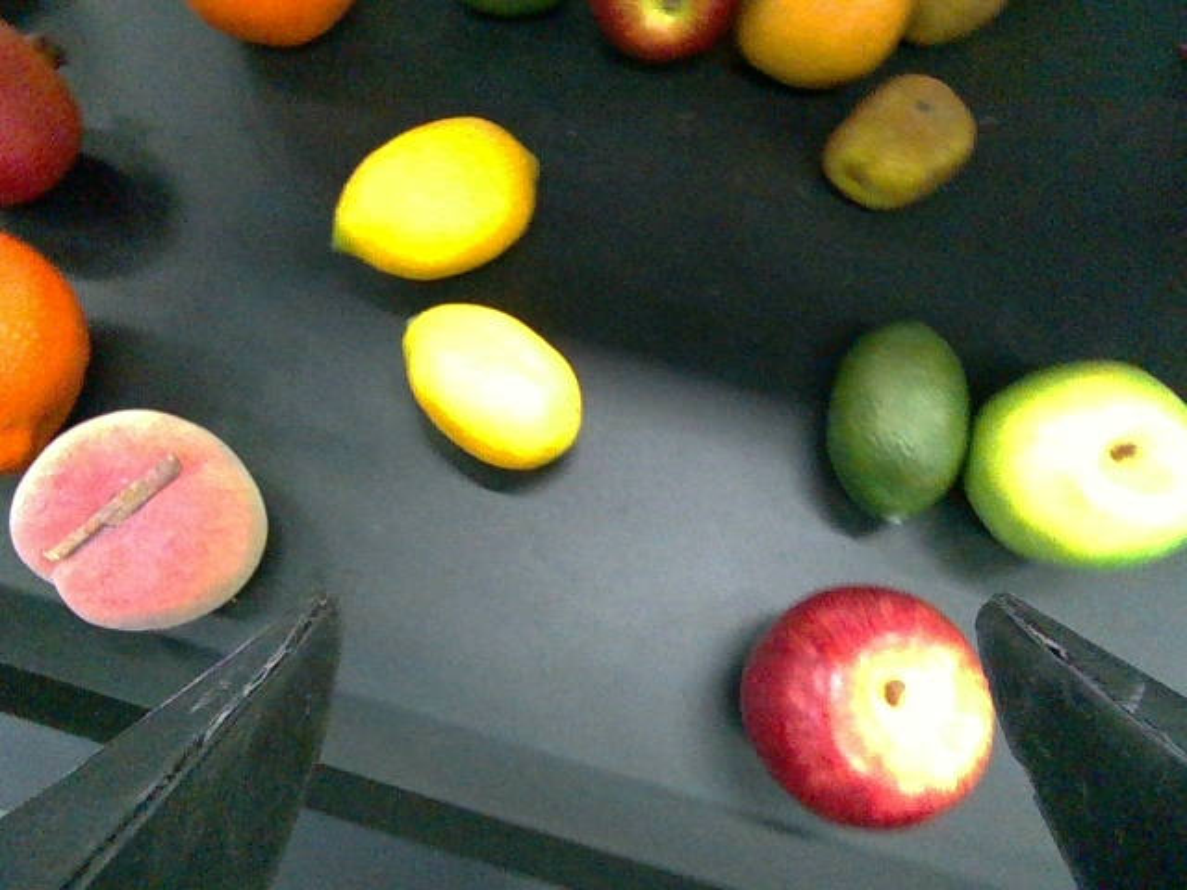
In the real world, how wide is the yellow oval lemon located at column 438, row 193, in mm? 74 millimetres
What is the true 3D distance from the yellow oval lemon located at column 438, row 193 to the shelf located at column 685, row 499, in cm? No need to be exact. 17 centimetres
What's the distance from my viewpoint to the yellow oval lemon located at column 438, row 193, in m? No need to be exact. 0.31 metres
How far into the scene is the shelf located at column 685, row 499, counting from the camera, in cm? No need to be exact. 33 centimetres
